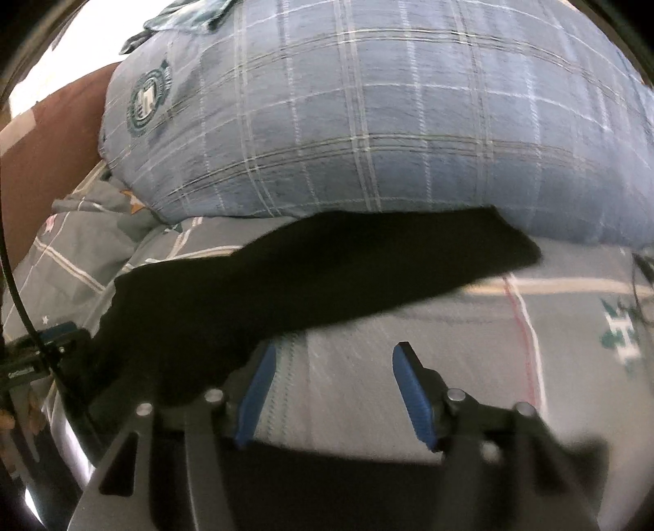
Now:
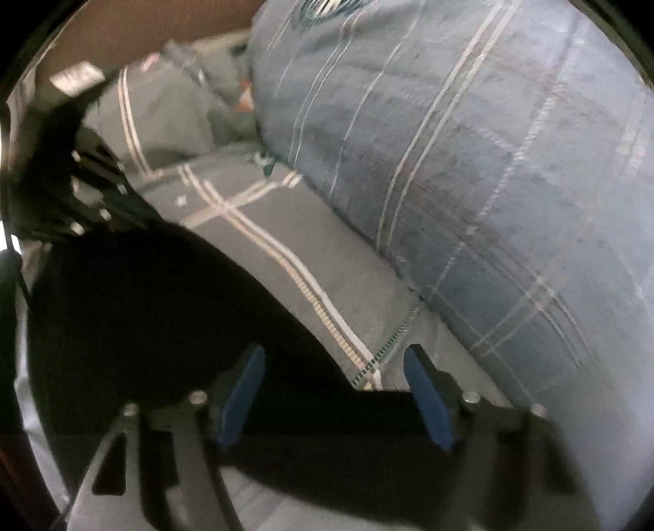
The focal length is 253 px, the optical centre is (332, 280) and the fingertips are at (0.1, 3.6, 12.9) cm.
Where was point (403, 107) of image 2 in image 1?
[225, 128]
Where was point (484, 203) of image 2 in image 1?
[295, 134]
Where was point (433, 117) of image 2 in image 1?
[243, 120]
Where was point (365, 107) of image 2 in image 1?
[207, 145]
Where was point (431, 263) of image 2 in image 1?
[301, 189]
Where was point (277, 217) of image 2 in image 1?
[206, 241]
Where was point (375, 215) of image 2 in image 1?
[254, 196]
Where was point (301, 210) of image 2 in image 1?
[215, 230]
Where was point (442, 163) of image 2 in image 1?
[262, 137]
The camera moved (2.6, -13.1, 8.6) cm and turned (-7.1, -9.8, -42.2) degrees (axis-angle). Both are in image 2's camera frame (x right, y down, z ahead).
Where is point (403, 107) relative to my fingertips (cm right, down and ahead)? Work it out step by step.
In image 1: (225, 128)
Lens distortion: too large to triangulate
Estimated depth: about 19.7 cm
Right of the camera: about 6.9 cm
Down from the camera: about -17.0 cm
From the fingertips = (right, down, depth) - fingertips = (6.9, -17.0, 19.7) - (0.1, 3.6, 12.9) = (6.8, -20.6, 6.8) cm
Is that point where the fingertips would close? no
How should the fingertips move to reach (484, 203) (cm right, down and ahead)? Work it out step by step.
In image 1: (295, 134)
Lens distortion: too large to triangulate
Estimated depth: about 18.1 cm
Right of the camera: about 13.0 cm
Down from the camera: about -6.6 cm
From the fingertips = (right, down, depth) - fingertips = (13.0, -6.6, 18.1) - (0.1, 3.6, 12.9) = (12.9, -10.2, 5.2) cm
Is that point where the fingertips would close? no
